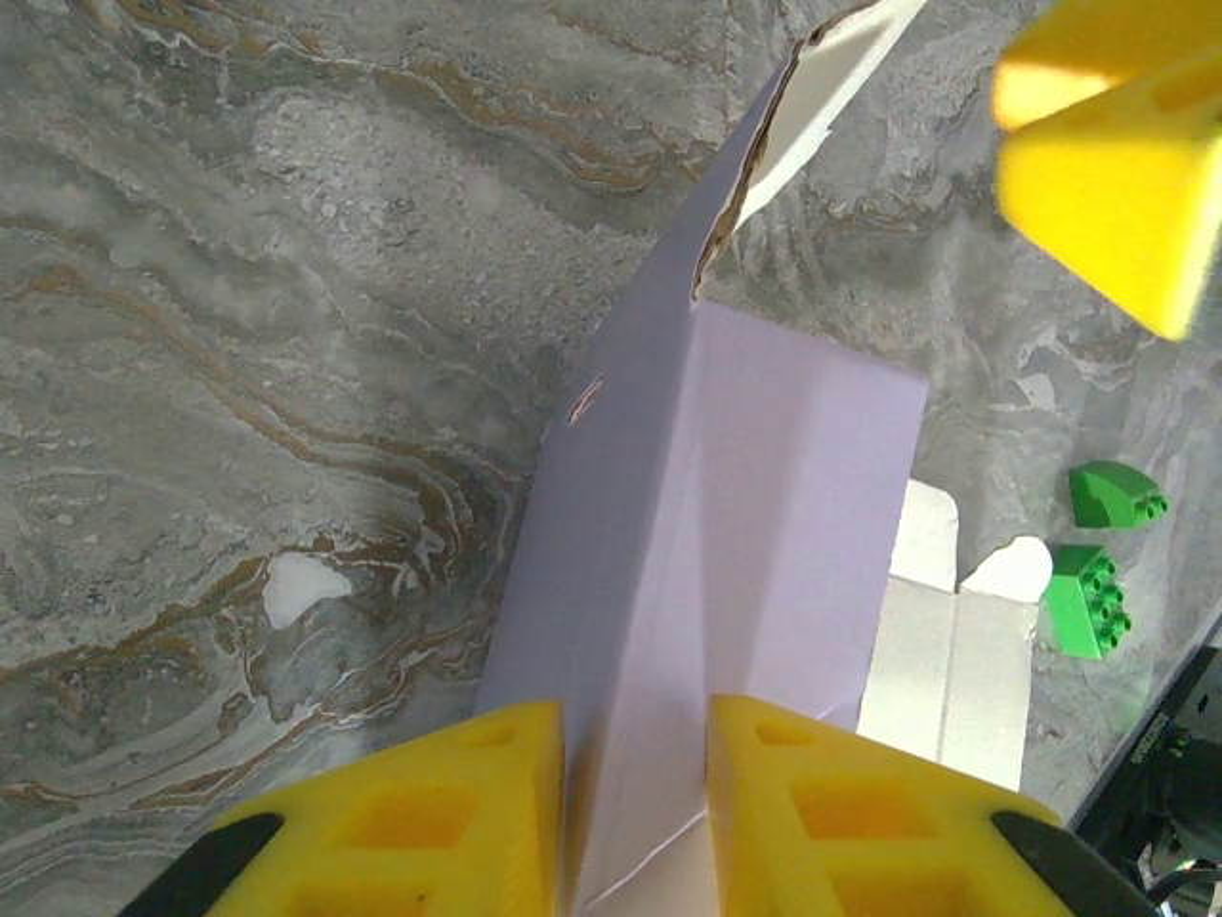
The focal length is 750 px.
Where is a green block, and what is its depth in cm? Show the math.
Position in the image: (1114, 495)
Edges: (1072, 494), (1161, 494)
Size in the image = 1161 - 1072 = 89 px
Actual size: about 4.4 cm
Distance = focal length * actual size / size in the image = 750 * 4.4 / 89 = 37.1 cm
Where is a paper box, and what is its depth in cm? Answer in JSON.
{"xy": [707, 543], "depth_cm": 9.4}
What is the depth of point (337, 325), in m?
0.20
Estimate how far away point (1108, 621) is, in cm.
37.3
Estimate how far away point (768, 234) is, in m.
0.29
